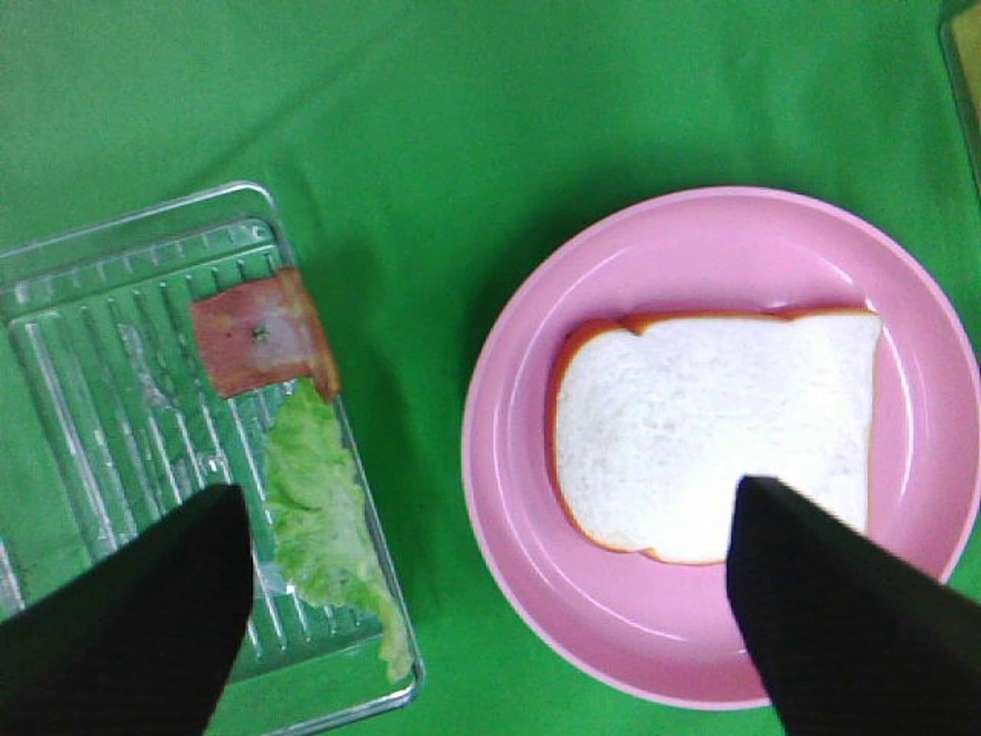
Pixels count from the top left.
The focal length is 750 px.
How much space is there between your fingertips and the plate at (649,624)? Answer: 9.1 in
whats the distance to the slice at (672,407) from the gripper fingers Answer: 7.6 in
